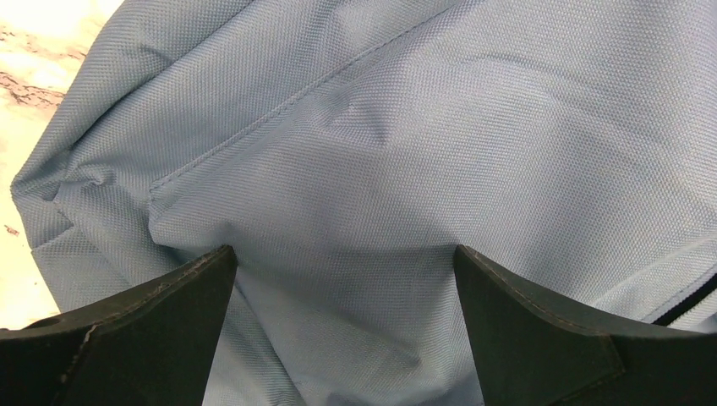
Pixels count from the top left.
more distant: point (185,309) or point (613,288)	Point (613,288)
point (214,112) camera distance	0.137 m
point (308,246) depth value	0.145 m
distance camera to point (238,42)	0.127 m
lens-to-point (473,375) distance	0.171 m
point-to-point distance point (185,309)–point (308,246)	0.051 m
